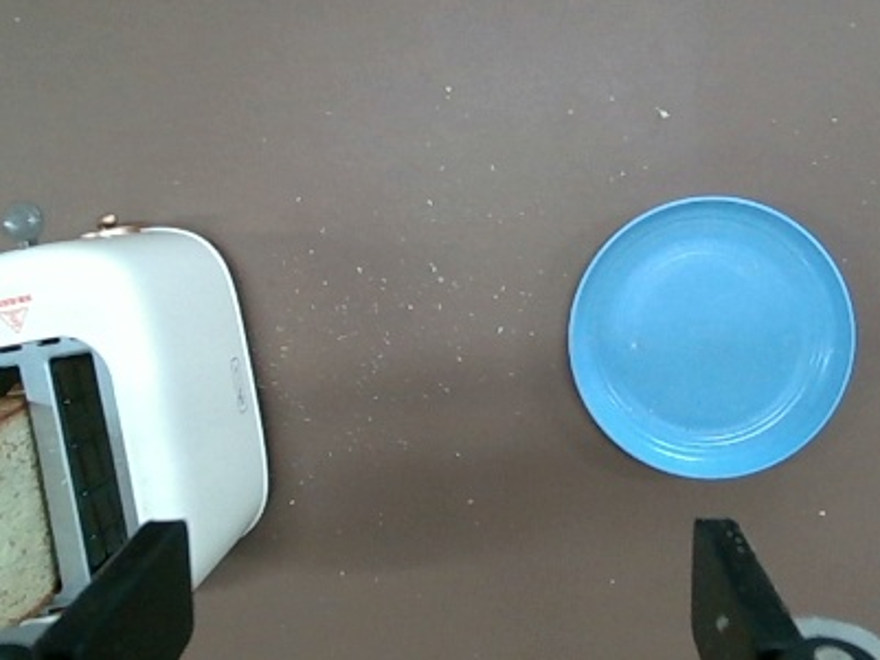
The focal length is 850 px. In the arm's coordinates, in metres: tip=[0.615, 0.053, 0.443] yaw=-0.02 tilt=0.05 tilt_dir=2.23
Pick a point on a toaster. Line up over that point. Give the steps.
Toaster: at (113, 325)
Where the gripper would land: (508, 273)
Error right in the image ≈ -0.210 m
Error up in the image ≈ -0.007 m
Image right, in the arm's axes = (cos(yaw), sin(yaw)) = (cos(-0.02), sin(-0.02)) = (1.000, -0.020)
Image up, in the arm's axes = (-sin(yaw), cos(yaw)) = (0.020, 1.000)
Move = error right · image right + error up · image up = -0.210 · (1.000, -0.020) + (-0.007) · (0.020, 1.000) = (-0.210, -0.003) m
Goal = tip + move = (0.615, 0.053) + (-0.210, -0.003) = (0.405, 0.050) m
Distance to move = √((-0.210)² + (-0.003)²) = 0.210 m
Lined up already (within 0.02 m)? 0.210 ≥ 0.02, so no
